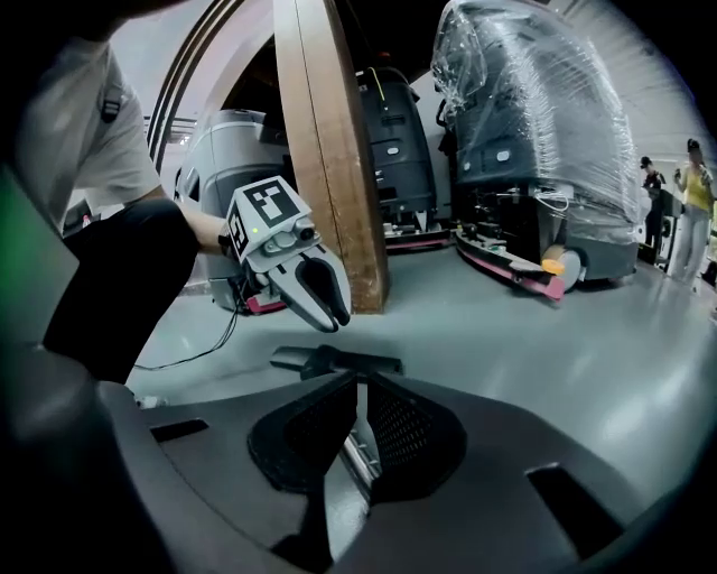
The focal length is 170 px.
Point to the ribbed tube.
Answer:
[355,443]

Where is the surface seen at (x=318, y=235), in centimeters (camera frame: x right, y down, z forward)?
(-5.7, -7.4, 22.7)

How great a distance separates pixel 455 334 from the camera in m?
0.321

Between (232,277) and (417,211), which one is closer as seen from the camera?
(232,277)

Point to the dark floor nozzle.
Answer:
[335,361]

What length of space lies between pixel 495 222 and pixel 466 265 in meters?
0.207

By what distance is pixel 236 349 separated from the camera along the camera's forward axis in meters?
0.379

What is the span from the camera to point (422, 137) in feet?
2.244

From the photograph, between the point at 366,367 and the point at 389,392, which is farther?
the point at 366,367

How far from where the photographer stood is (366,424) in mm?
199

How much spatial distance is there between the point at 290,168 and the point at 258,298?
0.459 metres

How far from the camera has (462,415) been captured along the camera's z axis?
4.9 centimetres

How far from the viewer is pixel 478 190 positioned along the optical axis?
0.539 m

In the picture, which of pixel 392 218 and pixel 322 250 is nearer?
pixel 322 250

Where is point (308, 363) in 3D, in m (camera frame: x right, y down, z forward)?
(-0.087, 0.127, 0.269)

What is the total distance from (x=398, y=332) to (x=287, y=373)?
0.246 m

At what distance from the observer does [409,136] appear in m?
0.658

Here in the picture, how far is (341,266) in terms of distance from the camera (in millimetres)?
238

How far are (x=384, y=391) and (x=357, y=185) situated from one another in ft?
1.128
